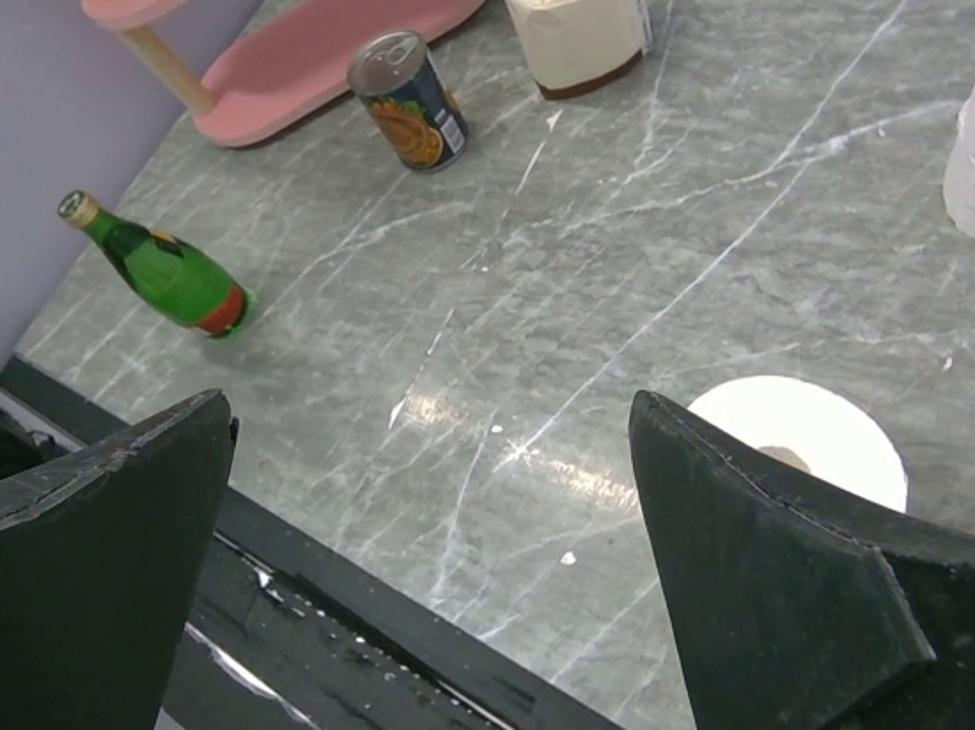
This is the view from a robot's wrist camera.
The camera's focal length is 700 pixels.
- If you sort the paper towel roll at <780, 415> and the green bottle at <169, 273> by negative x ascending, which is at index 0, the paper towel roll or the green bottle at <169, 273>?
- the paper towel roll
- If the camera panned right, would the paper towel roll's distance from the centre of the view grow?
- no
- A shout from the camera bounces off each object. Which of the paper towel roll or the green bottle at <169, 273> sends its echo back quicker?
- the paper towel roll
